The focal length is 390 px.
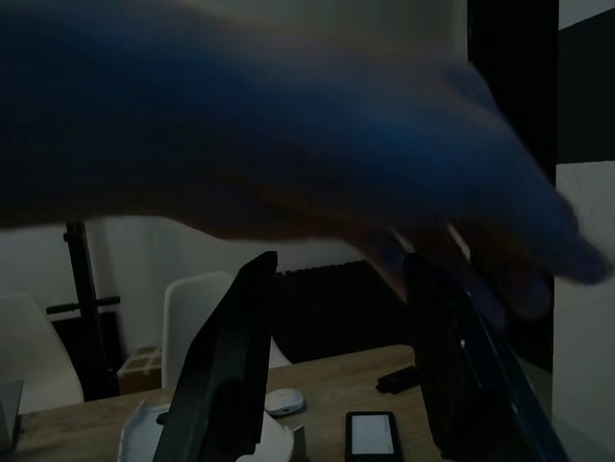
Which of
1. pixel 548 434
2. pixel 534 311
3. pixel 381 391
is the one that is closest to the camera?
pixel 548 434

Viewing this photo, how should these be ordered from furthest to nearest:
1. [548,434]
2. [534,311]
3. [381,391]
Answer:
[381,391], [534,311], [548,434]

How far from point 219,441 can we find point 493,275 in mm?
96

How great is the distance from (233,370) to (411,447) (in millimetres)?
514

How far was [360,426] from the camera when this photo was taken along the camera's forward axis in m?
0.526

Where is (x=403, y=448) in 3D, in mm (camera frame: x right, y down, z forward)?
(122, 279, 489)

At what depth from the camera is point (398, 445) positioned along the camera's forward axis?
485mm

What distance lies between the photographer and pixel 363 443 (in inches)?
19.41

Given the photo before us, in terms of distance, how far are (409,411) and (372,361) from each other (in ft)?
0.565

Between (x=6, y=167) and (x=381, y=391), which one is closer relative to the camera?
(x=6, y=167)

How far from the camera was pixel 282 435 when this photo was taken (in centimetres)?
45.3

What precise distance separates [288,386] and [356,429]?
0.177 m

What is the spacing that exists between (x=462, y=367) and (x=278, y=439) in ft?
1.476

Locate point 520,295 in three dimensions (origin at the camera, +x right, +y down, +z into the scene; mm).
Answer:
(67, 21, 121)

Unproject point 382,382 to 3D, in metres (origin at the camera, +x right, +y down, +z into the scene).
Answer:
(0.123, 0.249, 0.628)

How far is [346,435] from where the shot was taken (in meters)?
0.512

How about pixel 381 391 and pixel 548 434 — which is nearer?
pixel 548 434

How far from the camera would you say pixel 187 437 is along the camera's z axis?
0.059m

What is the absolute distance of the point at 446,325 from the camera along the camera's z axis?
78 mm

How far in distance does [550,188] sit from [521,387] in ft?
0.163

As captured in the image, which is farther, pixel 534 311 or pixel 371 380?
pixel 371 380

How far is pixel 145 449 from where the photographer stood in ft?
1.656

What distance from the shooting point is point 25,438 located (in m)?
0.588
